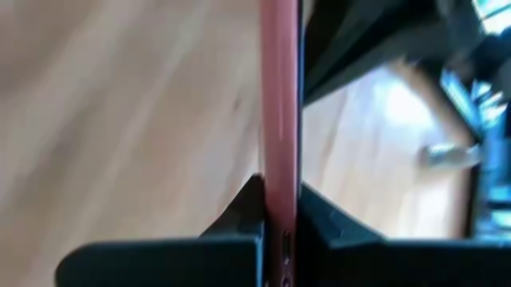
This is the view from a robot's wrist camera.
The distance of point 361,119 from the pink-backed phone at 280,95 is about 0.276 m.
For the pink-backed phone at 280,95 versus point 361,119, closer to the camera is the pink-backed phone at 280,95.
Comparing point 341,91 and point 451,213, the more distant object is point 451,213.
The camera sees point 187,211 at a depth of 0.195 m.
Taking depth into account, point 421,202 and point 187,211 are 0.347 m apart.
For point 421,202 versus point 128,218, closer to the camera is point 128,218.
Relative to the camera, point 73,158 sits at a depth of 0.160 m.
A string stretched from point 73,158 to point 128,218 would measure 0.052 m.
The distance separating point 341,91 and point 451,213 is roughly 0.309 m.
